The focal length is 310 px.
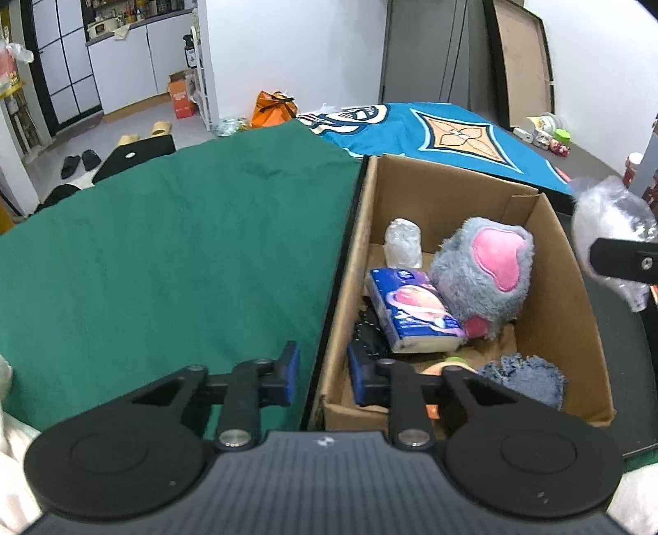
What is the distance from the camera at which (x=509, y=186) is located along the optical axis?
0.210 m

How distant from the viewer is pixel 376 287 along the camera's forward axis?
8.16 inches

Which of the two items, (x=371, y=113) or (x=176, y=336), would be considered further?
(x=371, y=113)

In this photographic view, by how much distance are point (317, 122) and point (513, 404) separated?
51.3 centimetres

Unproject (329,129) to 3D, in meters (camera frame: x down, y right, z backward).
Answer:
(-0.240, 0.009, -0.467)

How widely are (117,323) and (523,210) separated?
0.375m

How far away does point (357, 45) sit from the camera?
3.925ft

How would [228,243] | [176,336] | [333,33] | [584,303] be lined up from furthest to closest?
[333,33] > [228,243] > [176,336] > [584,303]

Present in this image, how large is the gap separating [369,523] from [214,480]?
0.029m

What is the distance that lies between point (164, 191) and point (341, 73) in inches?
51.99

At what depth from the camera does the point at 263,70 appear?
1.114 metres

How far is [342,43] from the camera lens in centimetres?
116.4

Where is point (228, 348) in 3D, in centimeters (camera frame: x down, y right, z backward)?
(5.7, -7.4, -22.5)

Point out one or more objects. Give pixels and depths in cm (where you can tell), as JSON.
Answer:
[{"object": "blue tissue pack", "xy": [411, 309], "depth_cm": 18.7}, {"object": "blue fuzzy cloth", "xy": [522, 379], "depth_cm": 15.0}, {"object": "small clear bag", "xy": [403, 243]}, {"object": "cardboard box", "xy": [572, 288], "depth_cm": 15.0}, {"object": "green cloth", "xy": [165, 255], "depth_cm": 28.9}]

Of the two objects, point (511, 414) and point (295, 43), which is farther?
point (295, 43)

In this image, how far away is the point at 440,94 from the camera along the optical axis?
1122mm

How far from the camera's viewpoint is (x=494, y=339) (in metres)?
0.216

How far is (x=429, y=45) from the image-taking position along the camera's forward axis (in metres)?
1.027
